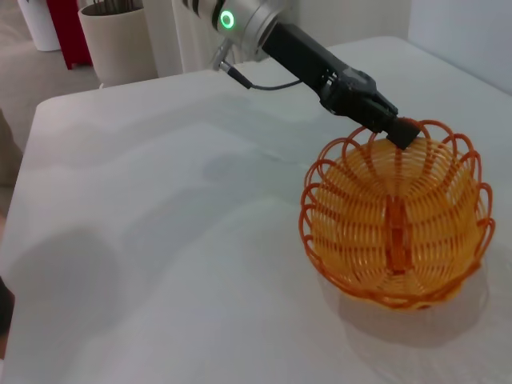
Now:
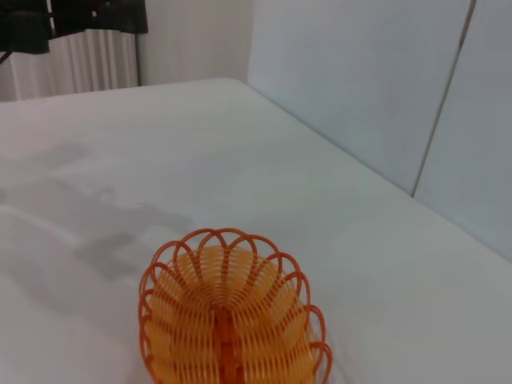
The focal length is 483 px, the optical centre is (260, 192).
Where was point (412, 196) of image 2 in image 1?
out of view
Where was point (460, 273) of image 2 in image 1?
out of view
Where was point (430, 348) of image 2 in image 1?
out of view
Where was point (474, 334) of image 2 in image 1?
out of view
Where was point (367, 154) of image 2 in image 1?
out of view
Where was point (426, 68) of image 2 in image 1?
out of view
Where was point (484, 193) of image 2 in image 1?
out of view
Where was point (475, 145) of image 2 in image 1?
out of view
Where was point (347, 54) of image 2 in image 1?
out of view
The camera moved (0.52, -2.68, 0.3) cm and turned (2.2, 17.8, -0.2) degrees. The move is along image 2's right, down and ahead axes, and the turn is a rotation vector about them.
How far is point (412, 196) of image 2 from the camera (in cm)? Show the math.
Match in image 1: out of view, so can't triangulate
Estimated depth: about 55.8 cm
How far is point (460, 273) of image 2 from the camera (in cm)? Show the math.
Match in image 1: out of view, so can't triangulate
Estimated depth: about 44.9 cm
